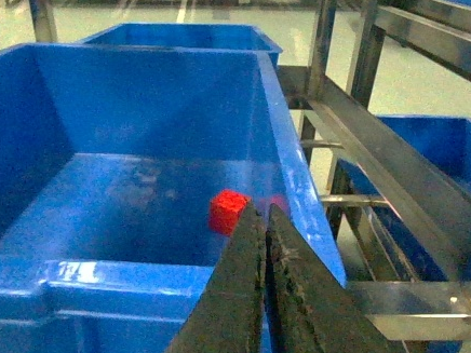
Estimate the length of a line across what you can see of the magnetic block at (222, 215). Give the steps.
Actual size: about 5.0 cm
Edge pixels: (214, 230), (235, 191)
Size in the image = sqrt((235 - 214)^2 + (230 - 191)^2) = 44 px
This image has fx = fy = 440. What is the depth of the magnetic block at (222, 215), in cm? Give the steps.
Depth = focal length * actual size / size in the image = 440 * 5.0 / 44 = 50.0 cm
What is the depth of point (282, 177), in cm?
25.6
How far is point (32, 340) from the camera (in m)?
0.177
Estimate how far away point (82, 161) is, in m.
0.644
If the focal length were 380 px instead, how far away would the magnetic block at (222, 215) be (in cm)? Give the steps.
Depth = focal length * actual size / size in the image = 380 * 5.0 / 44 = 43.2 cm
